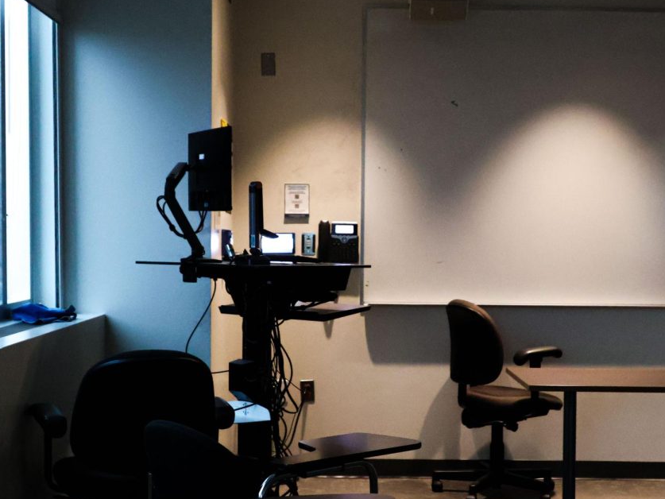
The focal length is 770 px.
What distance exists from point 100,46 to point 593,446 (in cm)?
348

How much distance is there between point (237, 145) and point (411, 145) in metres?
1.03

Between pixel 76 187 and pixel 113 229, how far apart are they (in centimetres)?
26

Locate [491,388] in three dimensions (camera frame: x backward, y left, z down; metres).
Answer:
(-4.38, -0.91, 0.80)

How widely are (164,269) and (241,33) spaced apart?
5.54ft

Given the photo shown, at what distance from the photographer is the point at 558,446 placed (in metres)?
4.53

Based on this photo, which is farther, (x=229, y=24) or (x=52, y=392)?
(x=229, y=24)

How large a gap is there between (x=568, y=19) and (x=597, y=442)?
251cm

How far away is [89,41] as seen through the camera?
3654mm

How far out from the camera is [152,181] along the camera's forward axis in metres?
3.66

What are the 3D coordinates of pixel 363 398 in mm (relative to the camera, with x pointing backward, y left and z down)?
(-4579, -186, 891)

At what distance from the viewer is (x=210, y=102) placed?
366 cm

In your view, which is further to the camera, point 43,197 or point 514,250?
point 514,250

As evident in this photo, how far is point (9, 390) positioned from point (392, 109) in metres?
2.70

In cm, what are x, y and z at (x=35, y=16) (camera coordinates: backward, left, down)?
(-351, 131, -103)

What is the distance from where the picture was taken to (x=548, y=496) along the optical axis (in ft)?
13.2

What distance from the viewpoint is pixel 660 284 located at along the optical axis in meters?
4.48

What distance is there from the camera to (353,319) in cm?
456

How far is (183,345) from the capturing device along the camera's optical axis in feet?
12.0

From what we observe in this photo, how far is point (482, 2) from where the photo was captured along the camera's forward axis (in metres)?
4.57
